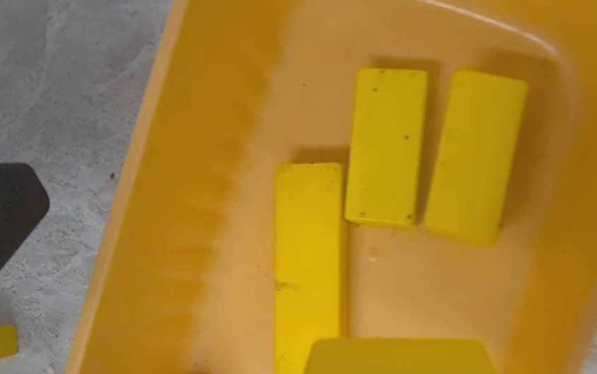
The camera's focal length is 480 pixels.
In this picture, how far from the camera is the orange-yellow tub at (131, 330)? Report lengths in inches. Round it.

The camera is 8 inches from the orange-yellow tub at (131, 330).

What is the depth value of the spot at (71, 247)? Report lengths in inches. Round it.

11 inches.

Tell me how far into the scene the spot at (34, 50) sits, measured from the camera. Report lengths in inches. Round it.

About 11 inches.

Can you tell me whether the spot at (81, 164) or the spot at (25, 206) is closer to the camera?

The spot at (25, 206), by the look of it.

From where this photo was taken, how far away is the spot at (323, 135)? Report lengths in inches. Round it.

Approximately 9 inches.

